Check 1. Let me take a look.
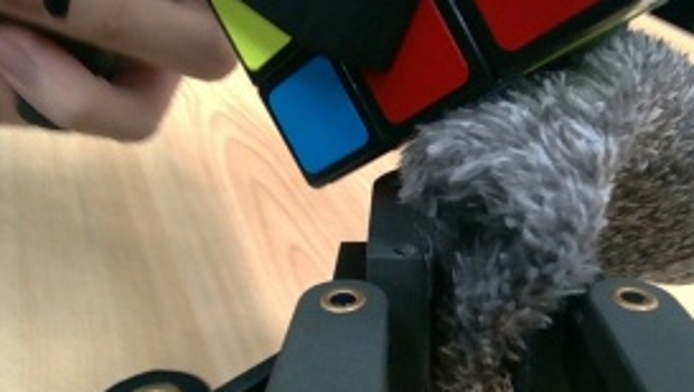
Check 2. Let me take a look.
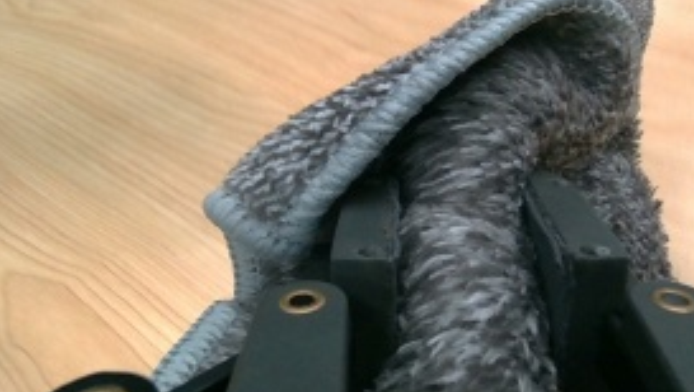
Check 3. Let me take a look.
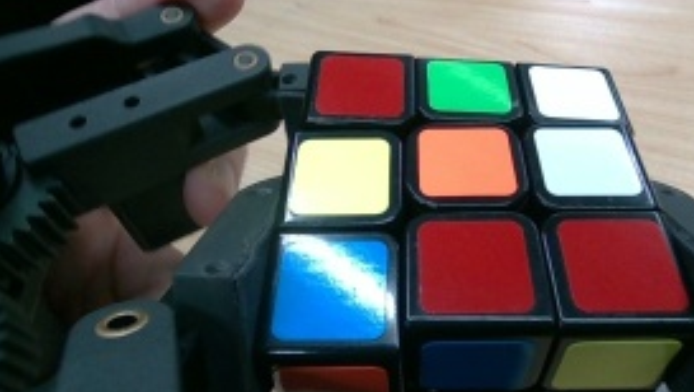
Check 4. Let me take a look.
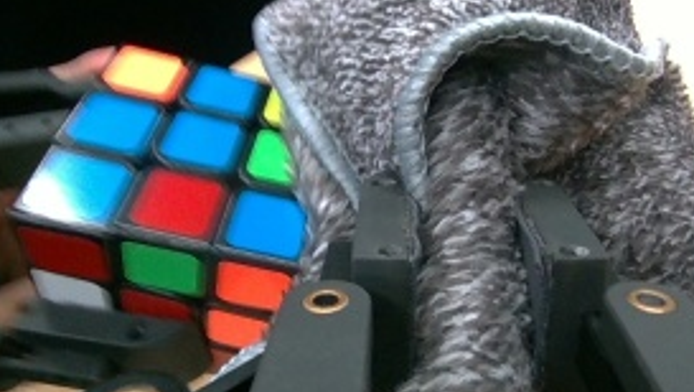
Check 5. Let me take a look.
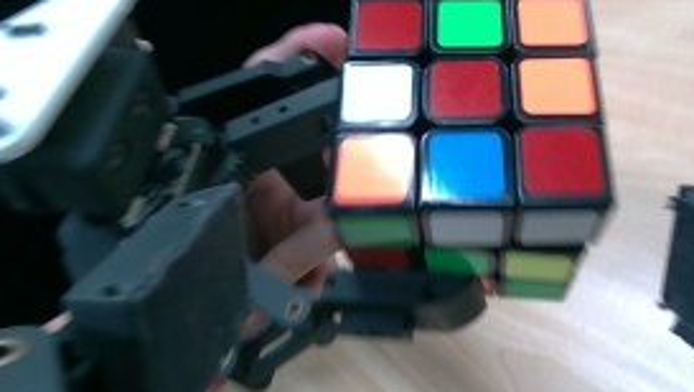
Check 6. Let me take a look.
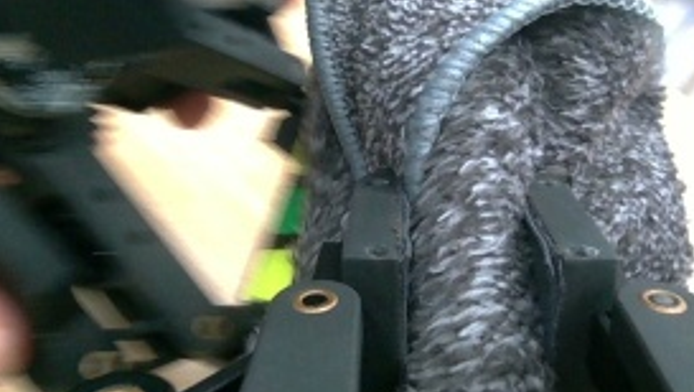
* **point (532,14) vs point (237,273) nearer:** Point (532,14).
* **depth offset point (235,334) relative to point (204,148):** -16 centimetres.
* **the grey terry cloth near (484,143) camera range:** 9 centimetres.
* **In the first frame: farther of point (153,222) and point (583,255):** Point (153,222).
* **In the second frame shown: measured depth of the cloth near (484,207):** 9 centimetres.
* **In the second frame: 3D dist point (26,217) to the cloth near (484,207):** 21 centimetres.
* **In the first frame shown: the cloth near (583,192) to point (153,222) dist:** 21 centimetres.
